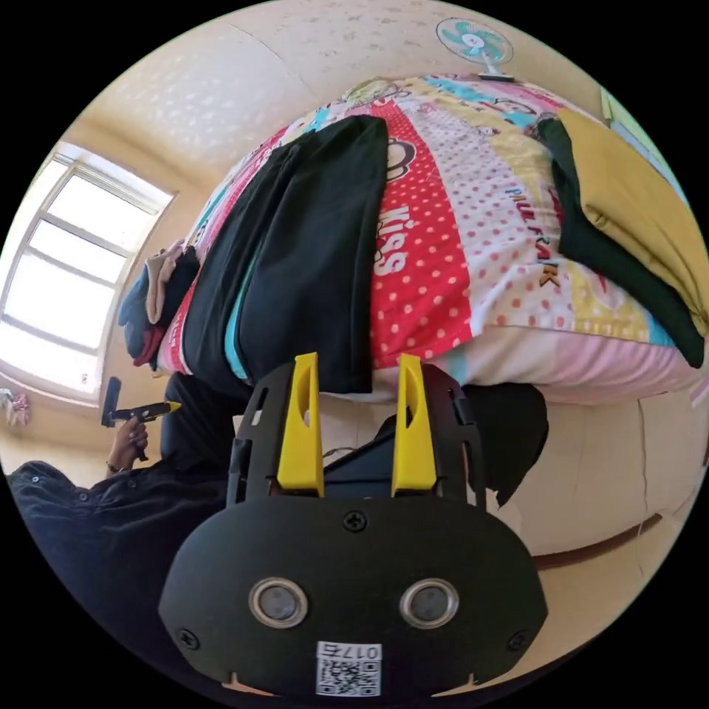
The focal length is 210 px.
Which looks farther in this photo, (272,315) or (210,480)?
(210,480)

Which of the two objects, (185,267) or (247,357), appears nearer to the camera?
(247,357)

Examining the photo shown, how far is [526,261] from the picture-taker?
119mm

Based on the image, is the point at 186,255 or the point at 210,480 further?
the point at 186,255

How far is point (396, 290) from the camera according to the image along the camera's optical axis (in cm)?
16.3

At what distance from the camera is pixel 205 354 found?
0.312 metres

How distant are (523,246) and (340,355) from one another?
0.187 m

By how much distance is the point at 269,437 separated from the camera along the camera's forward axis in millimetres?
71

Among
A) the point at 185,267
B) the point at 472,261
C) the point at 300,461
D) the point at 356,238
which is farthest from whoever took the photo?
the point at 185,267

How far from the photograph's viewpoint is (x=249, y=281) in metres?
0.280

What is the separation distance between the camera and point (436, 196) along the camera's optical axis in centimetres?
17.5

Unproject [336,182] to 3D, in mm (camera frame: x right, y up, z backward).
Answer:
(-31, 285, -253)

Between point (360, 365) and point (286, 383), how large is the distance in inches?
3.77

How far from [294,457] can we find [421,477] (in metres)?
0.043

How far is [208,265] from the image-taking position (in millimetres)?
404

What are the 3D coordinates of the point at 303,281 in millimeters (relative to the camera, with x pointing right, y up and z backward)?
(-55, 85, -206)

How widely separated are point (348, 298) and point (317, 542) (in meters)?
0.174

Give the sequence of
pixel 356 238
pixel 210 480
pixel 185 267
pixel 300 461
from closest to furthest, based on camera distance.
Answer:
pixel 300 461
pixel 356 238
pixel 210 480
pixel 185 267

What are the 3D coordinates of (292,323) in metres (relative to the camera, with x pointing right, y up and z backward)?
(-0.066, 0.040, -0.206)

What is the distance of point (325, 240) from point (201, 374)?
0.350 m

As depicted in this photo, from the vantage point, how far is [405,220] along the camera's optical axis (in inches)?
7.02

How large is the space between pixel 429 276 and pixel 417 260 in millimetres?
21

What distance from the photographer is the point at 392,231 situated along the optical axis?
18.0 centimetres
